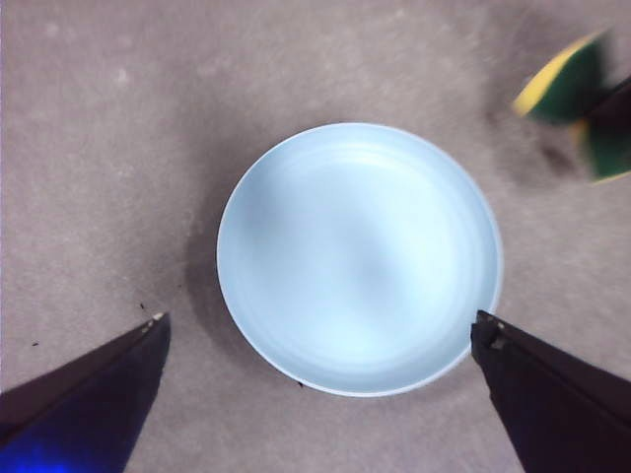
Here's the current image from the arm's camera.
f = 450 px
> Seen from the camera, which is farther off, the spot at (x=233, y=28) or the spot at (x=517, y=412)?
the spot at (x=233, y=28)
> I want to know how far the spot at (x=16, y=293) is from the camera.
12.5 inches
> I'd like the distance from the camera to the spot at (x=216, y=344).
12.4 inches
> distance the spot at (x=517, y=412) and the spot at (x=434, y=289)
8.8 inches
> What's the range from the camera to the spot at (x=233, y=415)?
11.9 inches
> Please tell me the depth of the spot at (x=85, y=346) as seen from the camera.
12.2 inches
